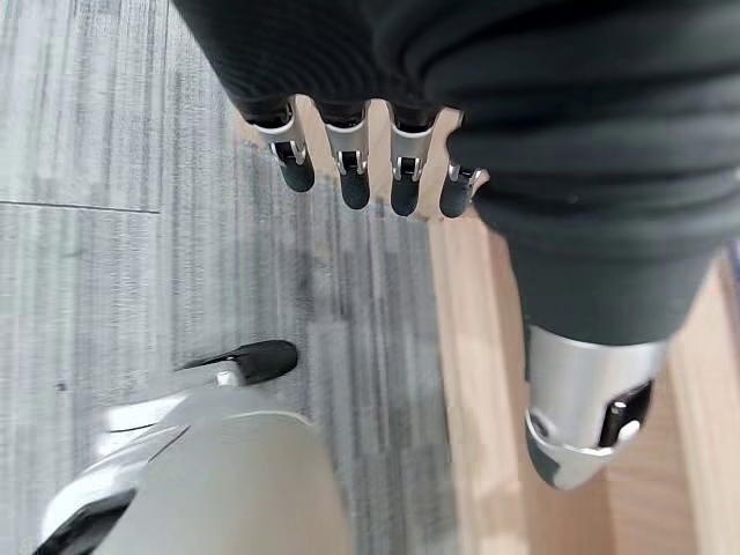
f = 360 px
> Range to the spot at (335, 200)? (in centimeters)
73.0 centimeters.
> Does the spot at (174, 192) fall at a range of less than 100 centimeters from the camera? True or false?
True.
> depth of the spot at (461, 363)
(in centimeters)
71.3 centimeters.
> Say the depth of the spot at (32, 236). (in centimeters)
54.2 centimeters.
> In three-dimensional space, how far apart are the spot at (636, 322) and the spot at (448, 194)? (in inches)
4.6 inches.
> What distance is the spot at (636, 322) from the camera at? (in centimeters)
6.1 centimeters.
